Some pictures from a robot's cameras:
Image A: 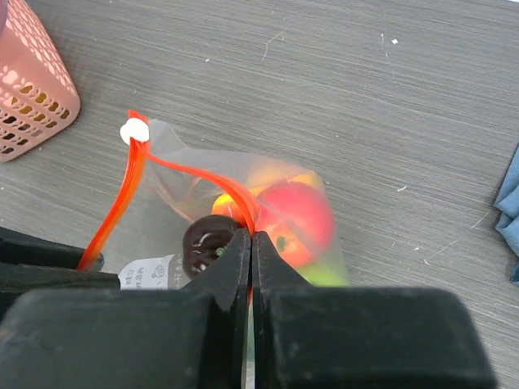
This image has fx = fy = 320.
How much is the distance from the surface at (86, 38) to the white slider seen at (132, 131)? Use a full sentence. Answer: The actual distance between the surface at (86, 38) and the white slider seen at (132, 131) is close to 41.5 centimeters.
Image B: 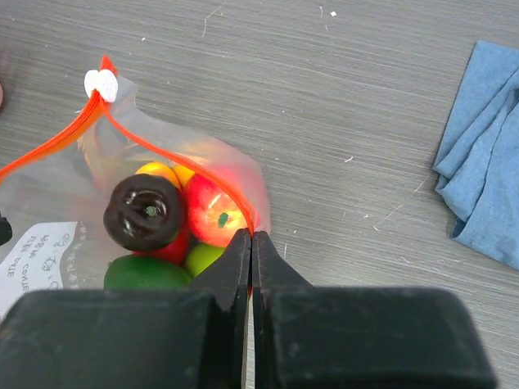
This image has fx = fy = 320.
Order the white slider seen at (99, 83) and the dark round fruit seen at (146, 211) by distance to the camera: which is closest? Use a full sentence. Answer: When the white slider seen at (99, 83) and the dark round fruit seen at (146, 211) are compared by distance to the camera, the closer is the white slider.
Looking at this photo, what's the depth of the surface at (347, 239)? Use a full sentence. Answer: Along the camera's viewing axis, the surface at (347, 239) is 37.5 centimeters out.
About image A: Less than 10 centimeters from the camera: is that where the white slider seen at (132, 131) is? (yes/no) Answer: No
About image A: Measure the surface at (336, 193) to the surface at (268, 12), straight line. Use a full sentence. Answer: Going straight from the surface at (336, 193) to the surface at (268, 12) covers 28.9 centimeters.
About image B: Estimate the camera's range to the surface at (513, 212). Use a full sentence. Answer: As far as I can tell, the surface at (513, 212) is 35.0 centimeters from the camera.
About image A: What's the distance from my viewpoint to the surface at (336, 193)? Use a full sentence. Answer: The range from the camera to the surface at (336, 193) is 39.2 centimeters.
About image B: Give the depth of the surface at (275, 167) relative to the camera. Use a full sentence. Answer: The surface at (275, 167) appears at a camera distance of 39.4 centimeters.
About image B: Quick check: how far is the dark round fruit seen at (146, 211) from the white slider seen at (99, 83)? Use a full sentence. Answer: As the crow flies, the dark round fruit seen at (146, 211) to the white slider seen at (99, 83) is 11.2 centimeters.
